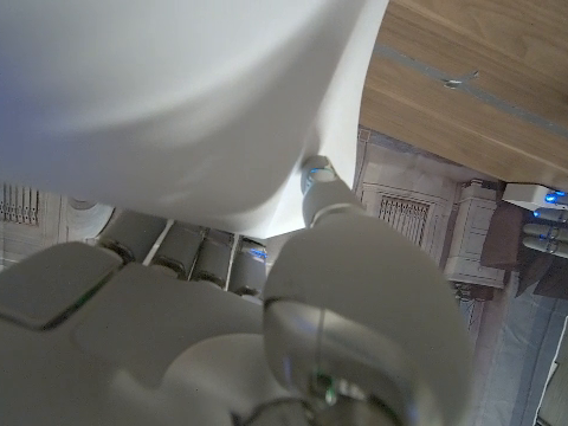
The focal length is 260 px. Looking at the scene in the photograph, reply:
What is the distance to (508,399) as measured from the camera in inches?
36.48

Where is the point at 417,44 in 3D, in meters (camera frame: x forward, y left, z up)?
(0.348, -0.155, 0.187)

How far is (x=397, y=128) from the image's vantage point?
62.8 cm

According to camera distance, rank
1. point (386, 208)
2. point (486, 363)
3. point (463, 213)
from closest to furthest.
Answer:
1. point (386, 208)
2. point (463, 213)
3. point (486, 363)

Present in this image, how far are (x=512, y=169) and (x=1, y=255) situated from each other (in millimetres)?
1142

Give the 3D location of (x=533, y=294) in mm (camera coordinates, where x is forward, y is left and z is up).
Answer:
(911, -737, -228)

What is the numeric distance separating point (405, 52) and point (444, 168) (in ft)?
1.585

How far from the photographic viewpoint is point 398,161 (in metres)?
0.721

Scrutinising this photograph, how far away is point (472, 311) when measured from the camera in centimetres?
84.8

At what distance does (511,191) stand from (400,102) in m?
0.535

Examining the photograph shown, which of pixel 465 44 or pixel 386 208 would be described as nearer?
pixel 465 44

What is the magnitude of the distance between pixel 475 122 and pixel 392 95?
0.153 meters

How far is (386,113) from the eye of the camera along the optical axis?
0.563 metres

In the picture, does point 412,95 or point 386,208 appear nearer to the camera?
point 412,95

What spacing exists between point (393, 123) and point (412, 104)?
0.341 feet

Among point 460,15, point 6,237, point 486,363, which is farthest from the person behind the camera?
point 486,363

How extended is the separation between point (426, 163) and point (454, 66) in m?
0.403

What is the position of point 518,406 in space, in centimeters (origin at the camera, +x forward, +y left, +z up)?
(94.3, -73.0, -56.8)

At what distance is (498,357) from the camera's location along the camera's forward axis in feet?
2.943

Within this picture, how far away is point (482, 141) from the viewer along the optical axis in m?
0.592

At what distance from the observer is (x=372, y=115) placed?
0.590 meters

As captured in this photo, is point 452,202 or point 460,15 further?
point 452,202

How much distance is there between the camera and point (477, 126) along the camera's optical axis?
52.8 cm
